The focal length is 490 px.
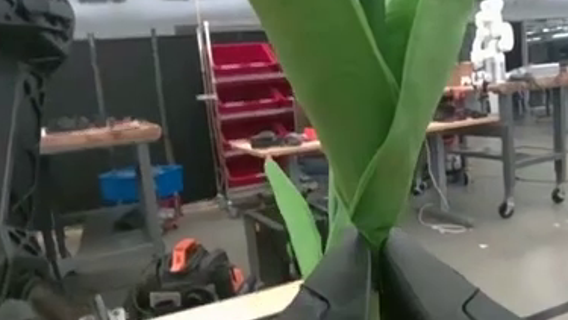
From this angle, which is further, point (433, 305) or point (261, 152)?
point (261, 152)

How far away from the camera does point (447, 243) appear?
117.44 inches

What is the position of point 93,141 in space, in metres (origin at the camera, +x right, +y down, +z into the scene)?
(-0.860, -0.083, 2.311)

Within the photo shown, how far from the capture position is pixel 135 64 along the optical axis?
4.045 metres

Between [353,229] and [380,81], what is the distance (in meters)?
0.031

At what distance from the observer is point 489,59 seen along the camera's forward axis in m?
3.210

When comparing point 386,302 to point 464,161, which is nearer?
point 386,302

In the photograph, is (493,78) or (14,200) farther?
(493,78)

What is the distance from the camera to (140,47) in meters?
4.067

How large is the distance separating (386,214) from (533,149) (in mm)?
4200

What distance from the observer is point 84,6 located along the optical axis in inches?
171.60

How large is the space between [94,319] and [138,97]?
3.636 m

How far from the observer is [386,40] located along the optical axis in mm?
95

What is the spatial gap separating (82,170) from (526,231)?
306.5 centimetres

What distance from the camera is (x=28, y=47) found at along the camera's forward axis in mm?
446

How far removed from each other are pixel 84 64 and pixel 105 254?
204.8 cm

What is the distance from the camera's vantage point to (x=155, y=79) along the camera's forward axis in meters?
4.059

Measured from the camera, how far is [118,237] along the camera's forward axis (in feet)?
8.873

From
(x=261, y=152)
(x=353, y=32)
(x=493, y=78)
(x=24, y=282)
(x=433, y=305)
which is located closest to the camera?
(x=433, y=305)

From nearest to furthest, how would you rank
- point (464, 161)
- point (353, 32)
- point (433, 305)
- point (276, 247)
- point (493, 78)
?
point (433, 305), point (353, 32), point (276, 247), point (493, 78), point (464, 161)

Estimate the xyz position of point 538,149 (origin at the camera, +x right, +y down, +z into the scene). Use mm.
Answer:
(2073, -87, 3770)

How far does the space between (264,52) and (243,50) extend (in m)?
0.168

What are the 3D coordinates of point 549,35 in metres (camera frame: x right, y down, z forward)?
(2.838, -1.331, 4.939)
